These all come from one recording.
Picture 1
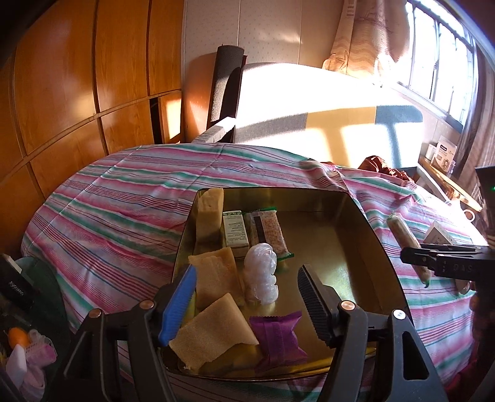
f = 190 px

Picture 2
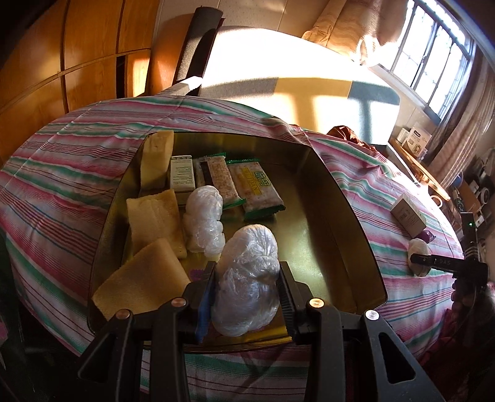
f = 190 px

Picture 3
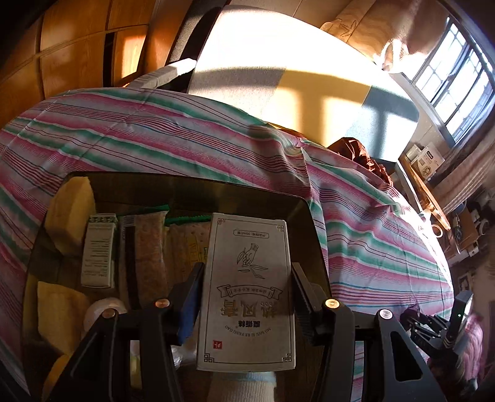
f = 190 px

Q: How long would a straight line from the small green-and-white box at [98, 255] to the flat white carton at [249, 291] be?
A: Looks like 134 mm.
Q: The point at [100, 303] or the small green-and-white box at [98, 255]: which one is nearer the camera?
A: The point at [100, 303] is in front.
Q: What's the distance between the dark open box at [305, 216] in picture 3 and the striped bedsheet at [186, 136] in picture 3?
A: About 224 mm.
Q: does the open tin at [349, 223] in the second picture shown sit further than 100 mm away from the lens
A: Yep.
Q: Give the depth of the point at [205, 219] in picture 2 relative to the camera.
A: The point at [205, 219] in picture 2 sits about 177 mm away.
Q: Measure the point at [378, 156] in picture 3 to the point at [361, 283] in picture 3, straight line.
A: 857 mm
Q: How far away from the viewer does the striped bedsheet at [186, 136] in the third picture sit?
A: Estimated at 281 mm.
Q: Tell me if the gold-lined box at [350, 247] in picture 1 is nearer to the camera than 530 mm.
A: Yep.
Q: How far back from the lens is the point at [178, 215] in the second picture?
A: Looks like 184 mm.
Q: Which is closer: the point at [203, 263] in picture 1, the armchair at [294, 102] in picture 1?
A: The point at [203, 263] in picture 1, by the look of it.
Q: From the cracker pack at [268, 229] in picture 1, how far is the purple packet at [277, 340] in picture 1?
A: Looks like 165 mm.
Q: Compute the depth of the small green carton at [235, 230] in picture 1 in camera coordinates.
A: 270 mm, roughly.
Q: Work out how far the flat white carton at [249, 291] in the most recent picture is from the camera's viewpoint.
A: Roughly 97 mm.
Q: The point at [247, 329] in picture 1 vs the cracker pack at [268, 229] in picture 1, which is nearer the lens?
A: It looks like the point at [247, 329] in picture 1 is nearer.
